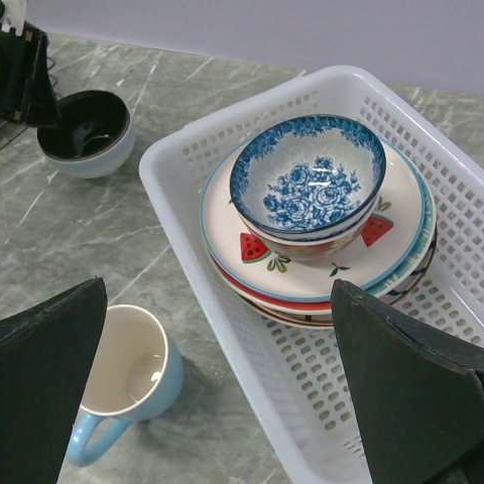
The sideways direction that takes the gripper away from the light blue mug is right.
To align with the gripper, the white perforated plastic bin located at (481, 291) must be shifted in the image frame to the left.
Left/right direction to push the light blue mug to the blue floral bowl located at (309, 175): right.
